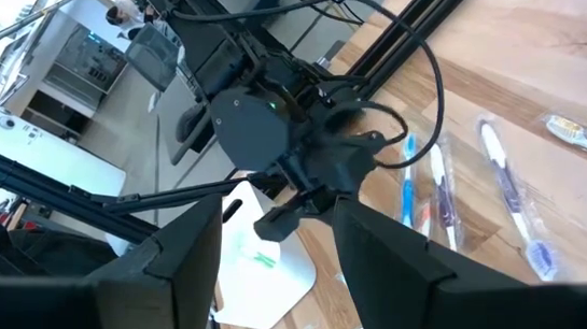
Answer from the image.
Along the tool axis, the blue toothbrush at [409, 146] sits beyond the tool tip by 338 millimetres.
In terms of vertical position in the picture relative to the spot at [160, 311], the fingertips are further up.
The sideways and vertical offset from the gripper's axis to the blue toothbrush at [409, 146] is 207 millimetres right and 103 millimetres down.
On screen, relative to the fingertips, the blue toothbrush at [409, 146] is higher.
